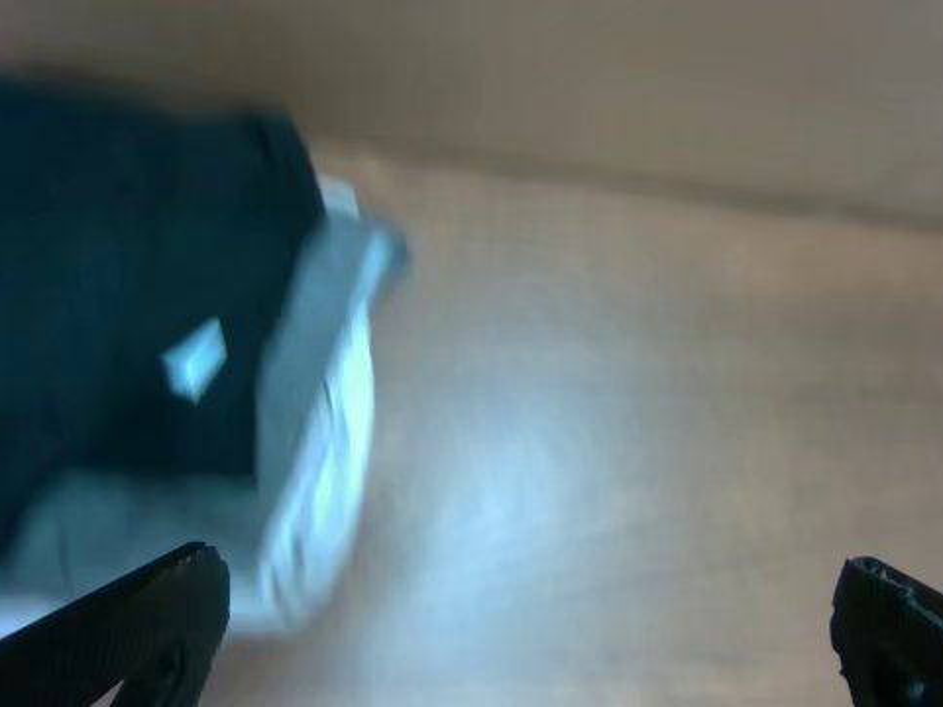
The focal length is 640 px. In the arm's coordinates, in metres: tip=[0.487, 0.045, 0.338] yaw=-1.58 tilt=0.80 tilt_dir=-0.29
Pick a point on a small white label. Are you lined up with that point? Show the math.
Small white label: at (193, 362)
Where the gripper would land if lowered straight down: (384, 560)
Gap right in the picture ~ -0.096 m
Gap up in the picture ~ 0.083 m
Picture right, in the arm's axes = (cos(yaw), sin(yaw)) = (cos(-1.58), sin(-1.58)) = (-0.009, -1.000)
Picture up, in the arm's axes = (-sin(yaw), cos(yaw)) = (1.000, -0.009)
Move = gap right * picture right + gap up * picture up = -0.096 * (-0.009, -1.000) + 0.083 * (1.000, -0.009) = (0.084, 0.095) m
Target = tip + move = (0.487, 0.045) + (0.084, 0.095) = (0.571, 0.140) m
Length of the move = sqrt(0.084**2 + 0.095**2) = 0.127 m
Lined up (within 0.02 m)? 0.127 >= 0.02, so no
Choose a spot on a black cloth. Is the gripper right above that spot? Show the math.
Black cloth: at (110, 217)
Where the gripper would land if lowered straight down: (384, 560)
Gap right in the picture ~ -0.136 m
Gap up in the picture ~ 0.143 m
Picture right, in the arm's axes = (cos(yaw), sin(yaw)) = (cos(-1.58), sin(-1.58)) = (-0.009, -1.000)
Picture up, in the arm's axes = (-sin(yaw), cos(yaw)) = (1.000, -0.009)
Move = gap right * picture right + gap up * picture up = -0.136 * (-0.009, -1.000) + 0.143 * (1.000, -0.009) = (0.144, 0.135) m
Target = tip + move = (0.487, 0.045) + (0.144, 0.135) = (0.631, 0.180) m
Length of the move = sqrt(0.144**2 + 0.135**2) = 0.197 m
Lined up (within 0.02 m)? 0.197 >= 0.02, so no
